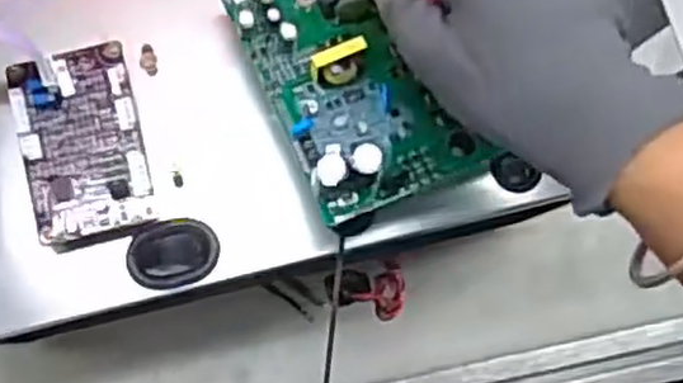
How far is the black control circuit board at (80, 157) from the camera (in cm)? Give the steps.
Edges: (61, 52), (101, 239)
True span ≈ 9.4 cm
Span in pixels = √((101 − 61)² + (239 − 52)²) = 191 px
Focal length ≈ 880 px
Distance = focal length × true span ÷ span in pixels = 880 × 9.4 ÷ 191 = 43.3 cm
